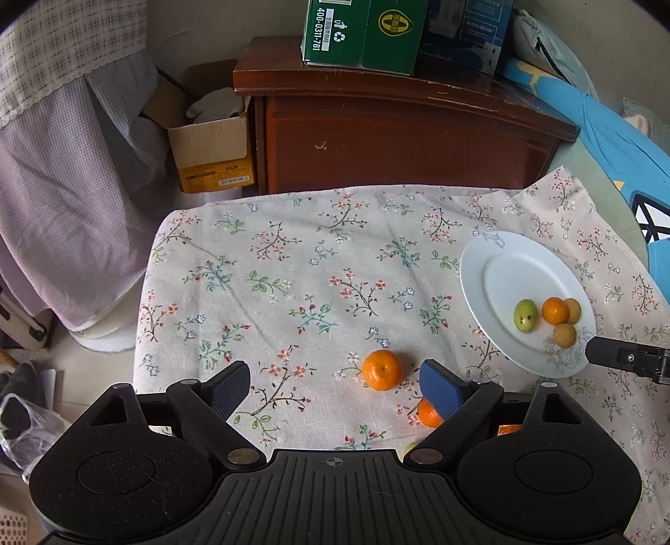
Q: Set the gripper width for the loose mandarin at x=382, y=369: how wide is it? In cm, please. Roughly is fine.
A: Close to 3 centimeters.
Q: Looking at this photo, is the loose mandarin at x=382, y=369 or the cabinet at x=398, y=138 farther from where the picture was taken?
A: The cabinet, I'd say.
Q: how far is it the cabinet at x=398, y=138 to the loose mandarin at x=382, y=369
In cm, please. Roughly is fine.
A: Estimated: 27 centimeters.
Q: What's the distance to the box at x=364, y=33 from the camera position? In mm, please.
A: Maybe 229 millimeters.
